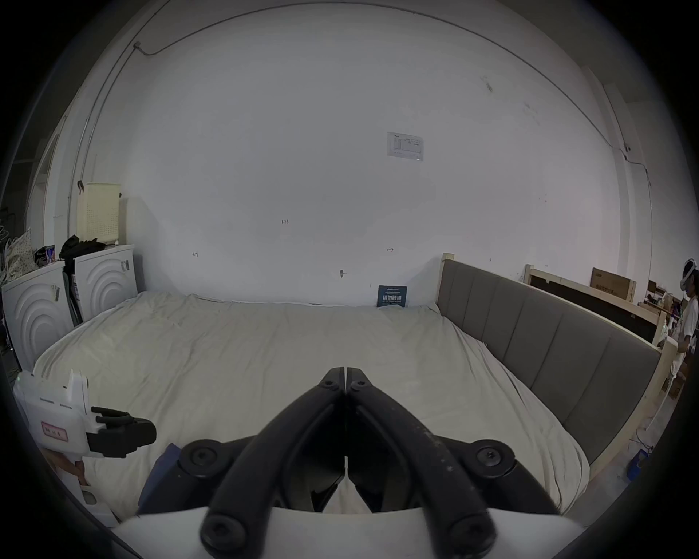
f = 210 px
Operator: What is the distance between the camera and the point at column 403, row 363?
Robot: Approximately 63.7 centimeters.
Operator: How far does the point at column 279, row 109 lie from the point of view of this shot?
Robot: Approximately 94.4 centimeters.
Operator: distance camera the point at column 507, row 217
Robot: Approximately 117.2 centimeters.
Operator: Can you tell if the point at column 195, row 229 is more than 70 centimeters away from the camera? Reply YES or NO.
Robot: YES.
